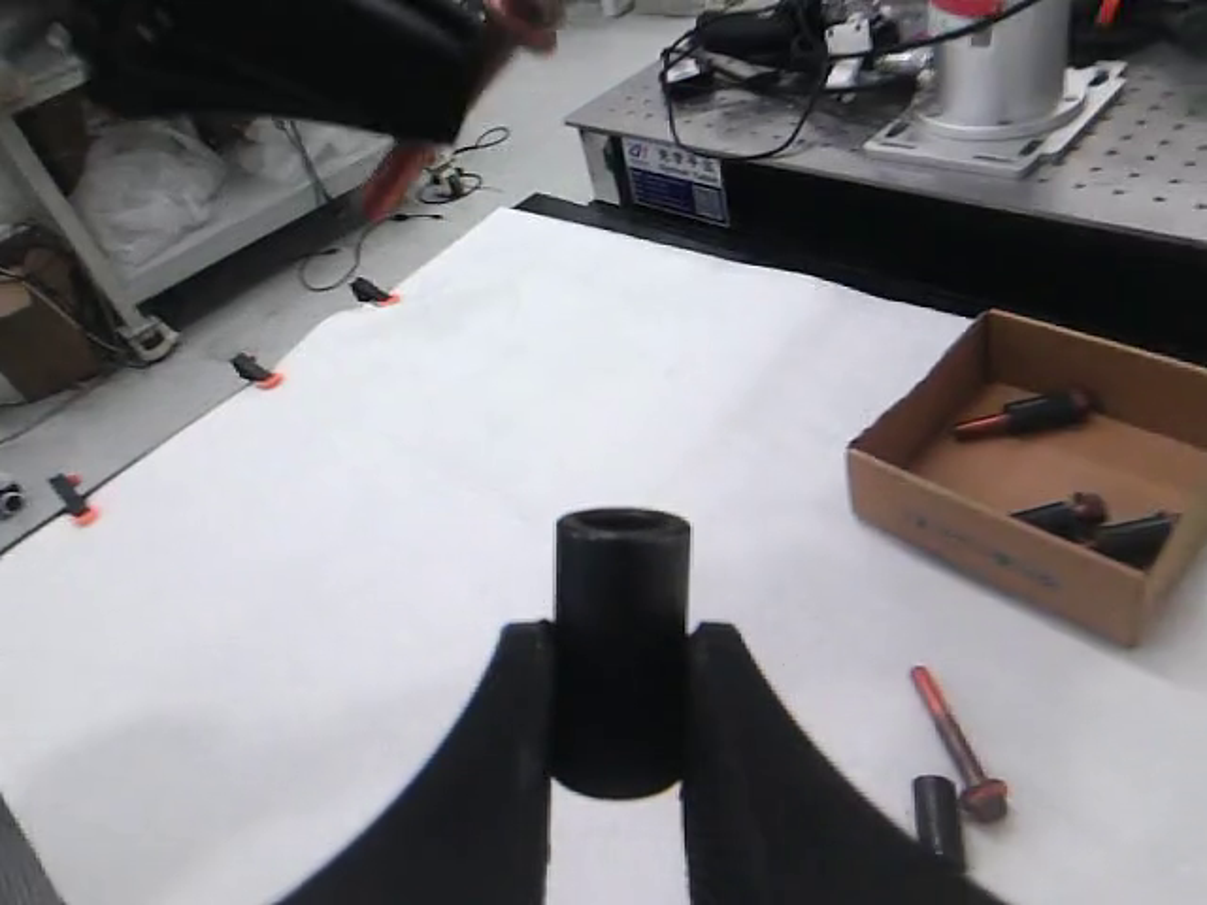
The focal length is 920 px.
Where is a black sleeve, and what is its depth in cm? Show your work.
Location: (621, 566)
Opposite edges: (616, 800), (622, 508)
Size in pixels = sqrt((622 - 616)**2 + (800 - 508)**2) = 292 px
Physical size ~ 3.4 cm
Distance = focal length * physical size / size in pixels = 920 * 3.4 / 292 = 10.7 cm
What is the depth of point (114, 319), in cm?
193.2
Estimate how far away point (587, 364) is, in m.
0.647
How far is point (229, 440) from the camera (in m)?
0.677
